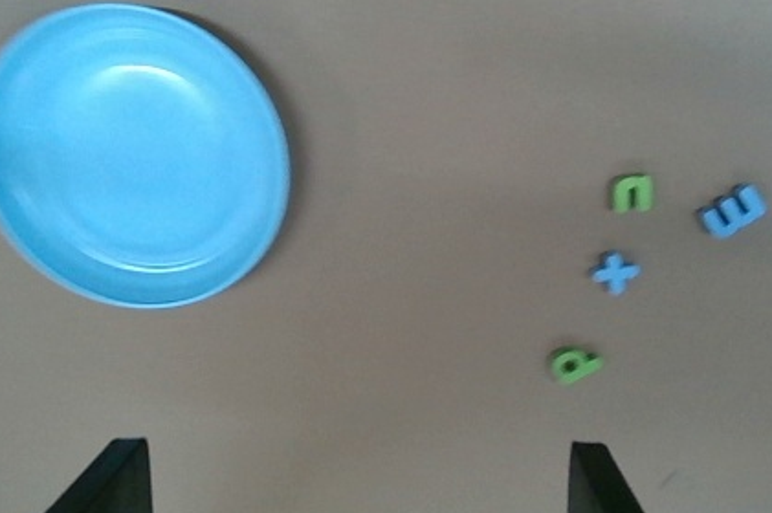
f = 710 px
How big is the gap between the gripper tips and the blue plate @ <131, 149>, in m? roughly 0.360 meters
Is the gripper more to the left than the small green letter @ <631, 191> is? yes
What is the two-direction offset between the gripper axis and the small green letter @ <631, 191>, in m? 0.161 meters to the right, then 0.049 meters up
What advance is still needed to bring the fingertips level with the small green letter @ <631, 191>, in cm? roughly 31.4 centimeters
